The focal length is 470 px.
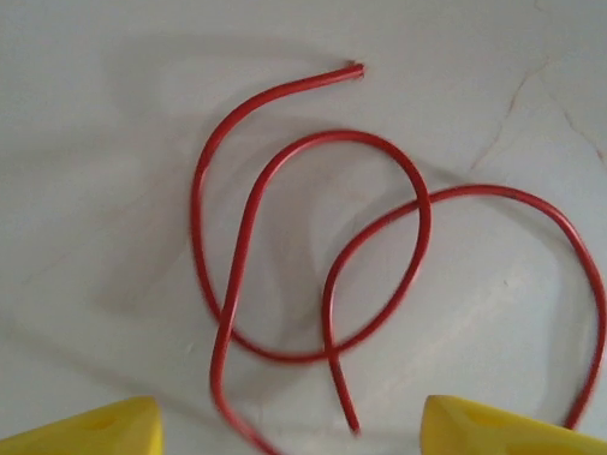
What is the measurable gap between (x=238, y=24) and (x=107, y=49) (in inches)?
1.43

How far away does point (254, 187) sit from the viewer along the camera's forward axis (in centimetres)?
13.3

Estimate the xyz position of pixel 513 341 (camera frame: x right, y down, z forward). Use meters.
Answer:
(0.066, 0.036, 0.149)

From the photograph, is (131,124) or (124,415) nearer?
(124,415)

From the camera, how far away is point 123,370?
0.128 m

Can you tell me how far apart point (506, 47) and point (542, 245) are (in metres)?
0.062

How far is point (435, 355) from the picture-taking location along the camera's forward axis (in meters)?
0.144

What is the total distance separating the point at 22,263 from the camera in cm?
12.3

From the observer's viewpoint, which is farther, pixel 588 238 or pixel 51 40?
pixel 588 238

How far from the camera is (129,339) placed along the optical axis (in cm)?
12.8

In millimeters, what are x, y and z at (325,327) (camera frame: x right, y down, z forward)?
(6, 29, 137)

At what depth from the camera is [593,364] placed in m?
0.154

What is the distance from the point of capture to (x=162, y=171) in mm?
129

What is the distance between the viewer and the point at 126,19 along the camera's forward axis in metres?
0.127

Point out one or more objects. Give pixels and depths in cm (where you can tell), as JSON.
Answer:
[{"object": "off-white table", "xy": [43, 138], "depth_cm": 12.4}, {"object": "red cable", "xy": [426, 209]}]

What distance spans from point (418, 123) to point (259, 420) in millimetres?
99

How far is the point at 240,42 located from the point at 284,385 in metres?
0.099
